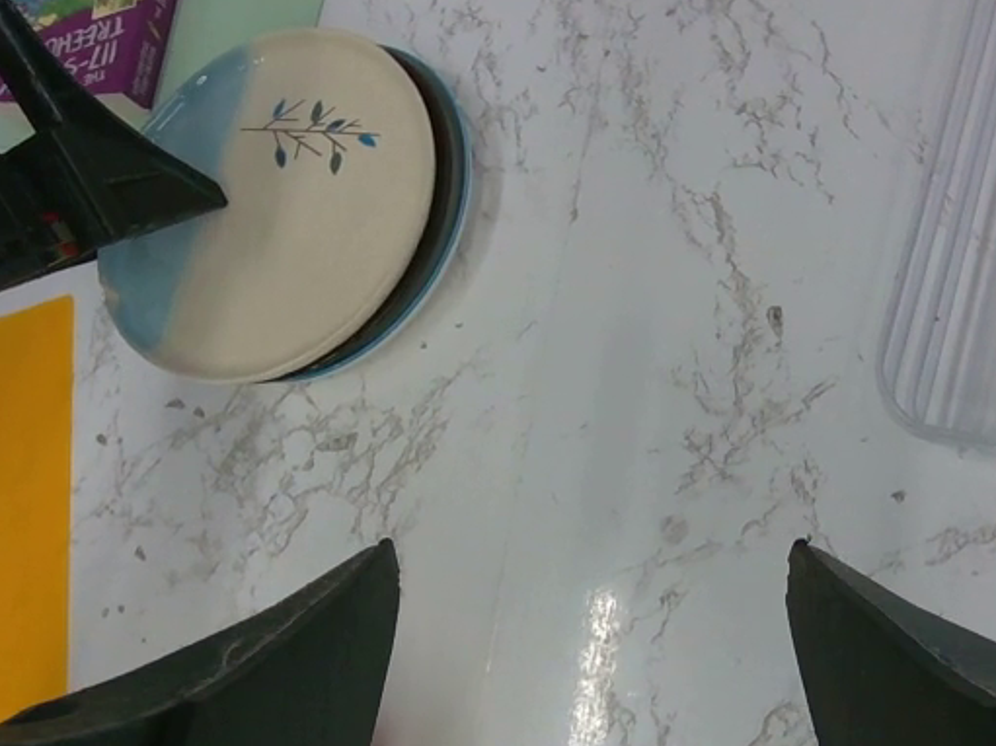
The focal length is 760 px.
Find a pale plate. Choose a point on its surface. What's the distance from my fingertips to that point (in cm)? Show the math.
Where the fingertips would meet: pixel (590, 565), depth ≈ 14.9 cm
Pale plate: pixel (306, 121), depth ≈ 41.3 cm
Forward = object depth − fingertip depth = 41.3 − 14.9 = 26.4 cm
Right of the fingertips ≈ -15.8 cm
Down from the fingertips ≈ -20.5 cm
Straight-line distance = √(forward² + right² + down²) = √(26.4² + (-15.8)² + (-20.5)²) = 37.0 cm
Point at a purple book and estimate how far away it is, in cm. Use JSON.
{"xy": [108, 34], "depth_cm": 51.3}
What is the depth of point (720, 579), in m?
0.33
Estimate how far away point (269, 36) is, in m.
0.43
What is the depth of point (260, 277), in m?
0.40
